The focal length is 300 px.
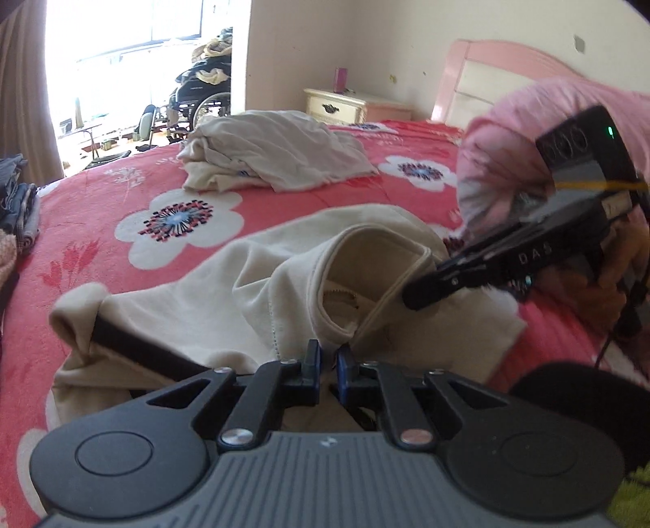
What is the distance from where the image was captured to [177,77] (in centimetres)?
167.8

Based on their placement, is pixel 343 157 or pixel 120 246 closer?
pixel 120 246

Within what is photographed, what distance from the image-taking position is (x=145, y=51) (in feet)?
6.272

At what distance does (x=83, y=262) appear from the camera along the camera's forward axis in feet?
1.178

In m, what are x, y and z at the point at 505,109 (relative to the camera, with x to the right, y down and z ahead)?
(0.279, -0.265, 0.358)

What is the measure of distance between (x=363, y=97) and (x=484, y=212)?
4.466 ft

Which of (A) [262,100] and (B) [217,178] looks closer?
(B) [217,178]

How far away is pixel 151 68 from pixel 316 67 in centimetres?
184.5

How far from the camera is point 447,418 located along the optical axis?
2.83 inches

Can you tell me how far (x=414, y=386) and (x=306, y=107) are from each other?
196.6cm

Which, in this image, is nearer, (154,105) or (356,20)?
(356,20)

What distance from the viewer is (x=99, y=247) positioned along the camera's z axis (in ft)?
1.287

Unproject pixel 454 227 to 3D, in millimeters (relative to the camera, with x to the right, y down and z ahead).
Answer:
(246, -99, 541)

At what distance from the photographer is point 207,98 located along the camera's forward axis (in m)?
1.729

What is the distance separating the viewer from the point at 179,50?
6.926 ft

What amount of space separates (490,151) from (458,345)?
0.303 meters

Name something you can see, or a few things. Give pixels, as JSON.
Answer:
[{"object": "cream garment", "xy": [284, 260]}]

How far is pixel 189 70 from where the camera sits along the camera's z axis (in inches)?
64.10
